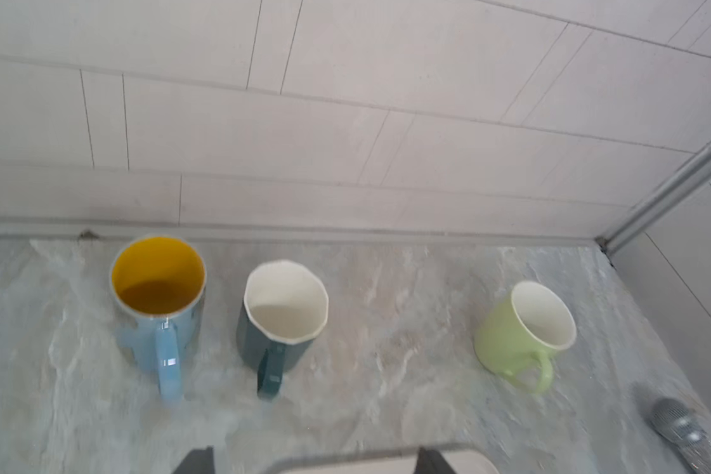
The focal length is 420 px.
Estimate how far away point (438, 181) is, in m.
0.62
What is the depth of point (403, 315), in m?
0.56
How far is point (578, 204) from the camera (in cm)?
72.7
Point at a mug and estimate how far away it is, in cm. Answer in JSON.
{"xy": [529, 329], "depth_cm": 48.0}
